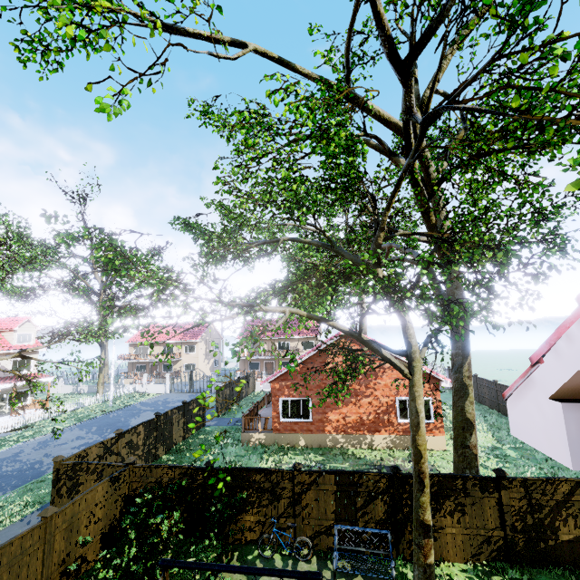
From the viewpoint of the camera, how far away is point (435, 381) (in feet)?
55.6

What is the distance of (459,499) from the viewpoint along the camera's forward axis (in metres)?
8.68

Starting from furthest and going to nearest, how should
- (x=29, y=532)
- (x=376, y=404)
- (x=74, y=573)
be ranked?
(x=376, y=404), (x=74, y=573), (x=29, y=532)

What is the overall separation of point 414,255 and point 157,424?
17121 mm

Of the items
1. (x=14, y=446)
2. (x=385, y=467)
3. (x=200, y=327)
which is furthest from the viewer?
(x=200, y=327)

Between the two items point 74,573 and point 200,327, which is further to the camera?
point 200,327

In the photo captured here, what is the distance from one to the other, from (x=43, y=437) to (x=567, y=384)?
30787 mm

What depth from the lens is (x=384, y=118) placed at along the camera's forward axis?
1255cm

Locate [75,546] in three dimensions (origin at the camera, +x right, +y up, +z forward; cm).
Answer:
(-600, -719, 812)

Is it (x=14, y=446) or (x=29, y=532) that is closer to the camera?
(x=29, y=532)

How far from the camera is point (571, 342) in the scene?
131 centimetres

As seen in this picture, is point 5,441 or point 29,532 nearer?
point 29,532

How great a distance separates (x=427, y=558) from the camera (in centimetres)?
716

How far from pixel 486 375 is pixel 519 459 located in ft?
108

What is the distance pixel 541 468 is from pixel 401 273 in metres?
15.2

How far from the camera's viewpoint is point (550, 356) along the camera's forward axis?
4.75 ft

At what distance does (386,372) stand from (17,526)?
17858mm

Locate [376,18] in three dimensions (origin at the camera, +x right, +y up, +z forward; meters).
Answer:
(1.62, 5.07, 5.42)

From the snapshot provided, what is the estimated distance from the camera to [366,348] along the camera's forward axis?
8.96m

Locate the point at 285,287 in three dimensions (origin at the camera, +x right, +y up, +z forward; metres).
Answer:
(-0.12, 0.07, 8.68)

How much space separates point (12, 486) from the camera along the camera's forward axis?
14.6 metres

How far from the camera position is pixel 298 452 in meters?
16.8

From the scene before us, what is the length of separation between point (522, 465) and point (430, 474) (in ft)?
31.1
